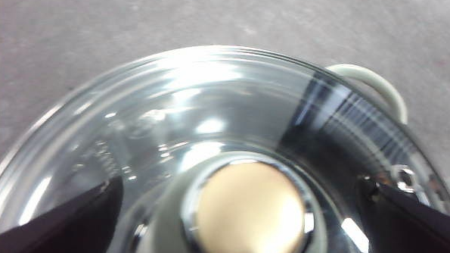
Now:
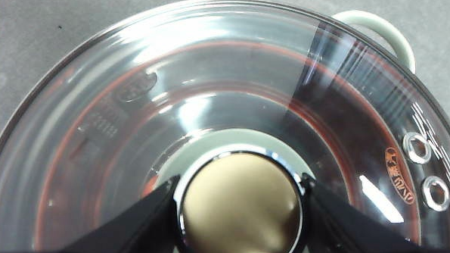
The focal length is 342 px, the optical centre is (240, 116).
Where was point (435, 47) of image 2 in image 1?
[424, 120]
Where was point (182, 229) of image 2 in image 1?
moved
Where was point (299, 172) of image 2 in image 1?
moved
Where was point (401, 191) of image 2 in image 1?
moved
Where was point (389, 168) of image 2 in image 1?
moved
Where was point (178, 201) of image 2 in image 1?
moved
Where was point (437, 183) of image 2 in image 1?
moved
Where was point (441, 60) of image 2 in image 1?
[431, 132]
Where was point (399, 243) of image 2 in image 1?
on the gripper
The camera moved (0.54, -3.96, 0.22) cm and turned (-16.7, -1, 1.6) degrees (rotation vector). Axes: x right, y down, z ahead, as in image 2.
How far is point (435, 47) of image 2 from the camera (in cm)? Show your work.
Same point in image 1: (424, 120)
Lens distortion: small
Without the rotation = (424, 120) rotated by (16.7, 1, -1.6) degrees = (439, 12)
Disparity in y = 12 - 47 = -35 px
Pixels from centre = 12 - 116 = -104 px
Depth = (focal length * move down - pixels from centre * move ahead) / disparity = (342 * (-3.96) - (-104) * 0.22) / (-35) = (-1354.32 - (-22.88)) / (-35) = -1331.44 / (-35) = 38.0 cm
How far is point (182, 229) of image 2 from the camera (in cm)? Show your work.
Same point in image 1: it moved, so can't triangulate
Depth ≈ 10.5 cm
